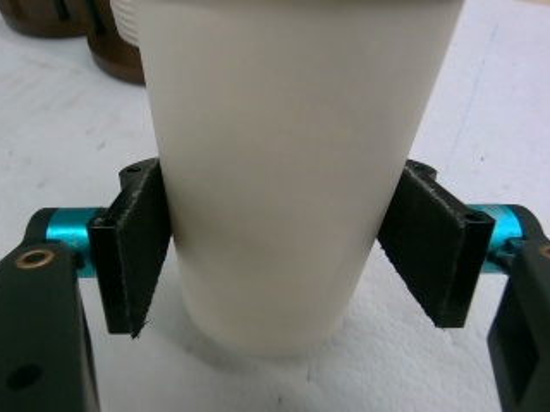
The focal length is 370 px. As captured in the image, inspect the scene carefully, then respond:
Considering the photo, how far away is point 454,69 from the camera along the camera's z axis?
22.7 cm

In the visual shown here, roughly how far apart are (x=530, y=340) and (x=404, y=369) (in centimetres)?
5.7

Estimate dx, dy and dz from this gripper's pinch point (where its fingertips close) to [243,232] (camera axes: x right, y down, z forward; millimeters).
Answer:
(-6, -1, -38)

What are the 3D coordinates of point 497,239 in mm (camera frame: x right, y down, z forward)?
(45, 7, 80)

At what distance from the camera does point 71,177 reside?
6.37 inches

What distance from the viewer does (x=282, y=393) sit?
0.111m

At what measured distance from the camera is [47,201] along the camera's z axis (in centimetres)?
15.2

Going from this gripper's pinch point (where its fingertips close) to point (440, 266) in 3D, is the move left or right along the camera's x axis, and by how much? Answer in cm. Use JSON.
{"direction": "right", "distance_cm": 3.5}

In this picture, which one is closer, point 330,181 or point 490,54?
point 330,181

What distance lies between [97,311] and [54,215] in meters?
0.052

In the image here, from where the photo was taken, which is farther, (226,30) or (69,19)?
(69,19)

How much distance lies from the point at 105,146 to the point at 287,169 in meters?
0.142

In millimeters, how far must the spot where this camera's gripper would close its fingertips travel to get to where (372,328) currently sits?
48

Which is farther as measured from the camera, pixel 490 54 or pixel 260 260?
pixel 490 54

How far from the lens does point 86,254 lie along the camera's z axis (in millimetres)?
74

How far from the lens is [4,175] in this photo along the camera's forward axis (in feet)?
0.527

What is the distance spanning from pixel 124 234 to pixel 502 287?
0.413 feet

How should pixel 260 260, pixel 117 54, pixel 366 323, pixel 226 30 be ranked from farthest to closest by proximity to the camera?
pixel 117 54, pixel 366 323, pixel 260 260, pixel 226 30

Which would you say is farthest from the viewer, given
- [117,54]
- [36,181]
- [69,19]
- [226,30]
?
[69,19]

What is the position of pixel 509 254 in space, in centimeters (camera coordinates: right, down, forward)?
(4.7, 1.0, 7.9)

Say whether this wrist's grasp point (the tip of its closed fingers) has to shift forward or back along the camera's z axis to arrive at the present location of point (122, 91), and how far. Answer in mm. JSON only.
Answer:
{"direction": "forward", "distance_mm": 92}

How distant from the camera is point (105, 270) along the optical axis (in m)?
0.070

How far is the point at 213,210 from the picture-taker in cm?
7.3

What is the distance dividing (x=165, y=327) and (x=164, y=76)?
87mm

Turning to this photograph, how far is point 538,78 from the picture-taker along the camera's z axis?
8.80 inches

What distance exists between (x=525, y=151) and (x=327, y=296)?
5.74 inches

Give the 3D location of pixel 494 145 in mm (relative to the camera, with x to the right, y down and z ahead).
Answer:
(103, -29, 185)
